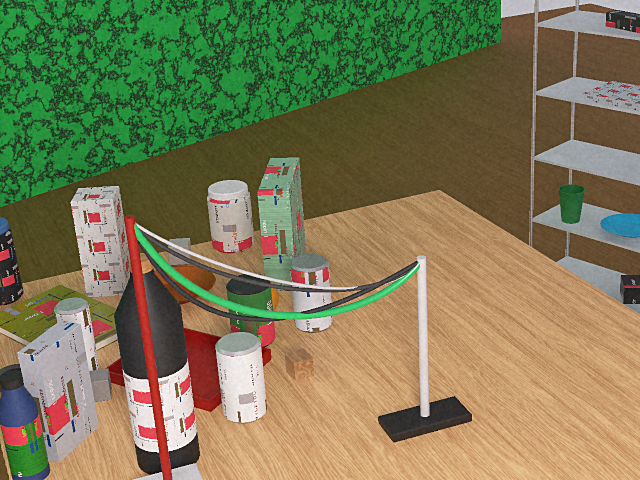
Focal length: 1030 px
[request] Find the distance between the box at pixel (281, 217) and the block at pixel (299, 364). (in m)
[reply] 0.34
[request] Which is farther from the spot the photo was taken from, the bottle at pixel (166, 373) or the box at pixel (281, 217)?
[reply] box
[request] What's the straight distance from the bottle at pixel (166, 373) over to the can at pixel (241, 377), in m?
[reply] 0.16
[request] farther from camera: the point at (160, 414) or the block at pixel (299, 364)?
[reply] block at pixel (299, 364)
[request] depth of the can at pixel (241, 377)
(in m)
[reply] 1.48
[request] Which one's further back, the point at (202, 312) or the point at (310, 222)?
[reply] point at (310, 222)
[request] What's the distance to the point at (444, 336) from the camera position, in m?
[reply] 1.71
[request] What's the camera's distance to the point at (237, 405), in m?
[reply] 1.50
